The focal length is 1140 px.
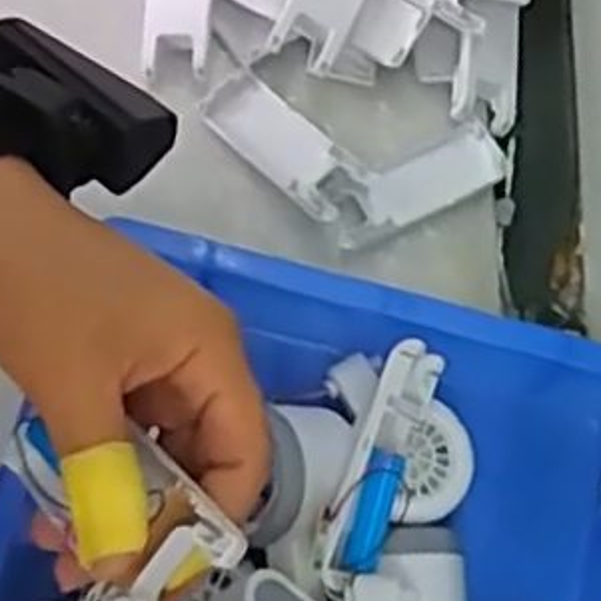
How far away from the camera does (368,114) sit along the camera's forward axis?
635mm

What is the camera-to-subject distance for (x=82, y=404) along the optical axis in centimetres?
33.2

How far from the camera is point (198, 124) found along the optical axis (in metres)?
0.624

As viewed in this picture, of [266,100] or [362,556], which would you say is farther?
[266,100]

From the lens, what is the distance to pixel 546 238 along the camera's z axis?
63.5 centimetres

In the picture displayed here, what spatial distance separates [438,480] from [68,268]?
0.240m

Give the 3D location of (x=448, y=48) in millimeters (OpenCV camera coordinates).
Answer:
(83, -141, 631)

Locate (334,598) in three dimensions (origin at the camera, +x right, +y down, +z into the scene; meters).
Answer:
(0.014, 0.120, 0.488)

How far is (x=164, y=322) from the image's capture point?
1.119 ft

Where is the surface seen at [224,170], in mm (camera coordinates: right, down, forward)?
(-42, -72, 627)

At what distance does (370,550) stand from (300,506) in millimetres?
34

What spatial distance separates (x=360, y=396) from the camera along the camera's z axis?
0.548 metres

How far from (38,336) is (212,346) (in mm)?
51

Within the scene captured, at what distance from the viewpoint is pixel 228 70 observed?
63.3 cm

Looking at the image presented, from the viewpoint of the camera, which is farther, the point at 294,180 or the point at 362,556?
the point at 294,180

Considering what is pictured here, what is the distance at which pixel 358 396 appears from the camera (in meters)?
0.547

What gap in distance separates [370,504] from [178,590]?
6.63 inches

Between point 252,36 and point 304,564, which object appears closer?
point 304,564

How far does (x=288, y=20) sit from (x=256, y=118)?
57mm

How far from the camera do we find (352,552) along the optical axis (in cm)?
49.4

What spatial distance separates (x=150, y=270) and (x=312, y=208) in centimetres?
25.6
